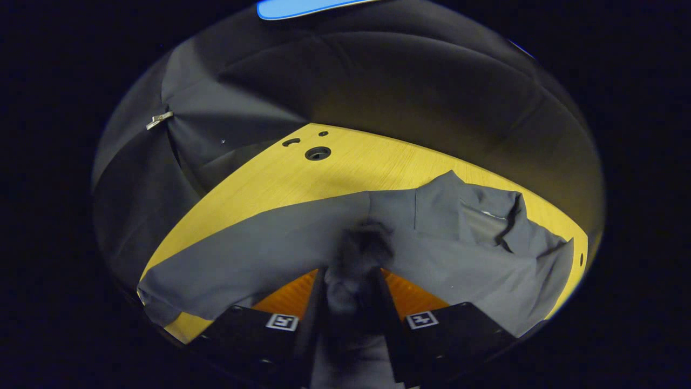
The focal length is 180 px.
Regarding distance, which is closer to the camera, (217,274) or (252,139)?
(217,274)

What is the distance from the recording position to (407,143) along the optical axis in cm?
34.7

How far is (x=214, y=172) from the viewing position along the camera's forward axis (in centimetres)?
48.8

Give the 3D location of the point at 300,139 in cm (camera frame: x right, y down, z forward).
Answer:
(-11.1, -16.6, 38.8)

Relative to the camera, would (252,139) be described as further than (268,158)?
Yes

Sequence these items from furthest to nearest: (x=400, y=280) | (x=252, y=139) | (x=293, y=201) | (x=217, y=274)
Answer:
(x=252, y=139), (x=293, y=201), (x=217, y=274), (x=400, y=280)

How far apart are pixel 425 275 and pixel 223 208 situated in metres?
0.312

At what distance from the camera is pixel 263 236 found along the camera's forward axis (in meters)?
0.196

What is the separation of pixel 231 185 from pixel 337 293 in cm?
29.0

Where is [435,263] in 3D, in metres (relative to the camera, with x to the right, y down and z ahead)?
(0.094, 0.077, 0.155)

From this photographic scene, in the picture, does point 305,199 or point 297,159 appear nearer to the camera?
point 305,199

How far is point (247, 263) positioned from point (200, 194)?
58.0 cm

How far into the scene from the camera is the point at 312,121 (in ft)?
1.387

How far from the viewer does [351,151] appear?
0.336 m

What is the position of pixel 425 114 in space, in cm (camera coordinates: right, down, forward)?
(13.8, -16.9, 24.8)

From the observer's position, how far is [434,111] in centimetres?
22.9

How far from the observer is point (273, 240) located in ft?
0.633

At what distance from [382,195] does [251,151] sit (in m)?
0.477

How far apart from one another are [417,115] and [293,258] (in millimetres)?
319

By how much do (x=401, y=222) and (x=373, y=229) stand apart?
1.40 inches

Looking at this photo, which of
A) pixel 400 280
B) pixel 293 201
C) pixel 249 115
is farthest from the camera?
pixel 249 115

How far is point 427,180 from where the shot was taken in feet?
0.886

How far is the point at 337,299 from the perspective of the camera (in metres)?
0.134
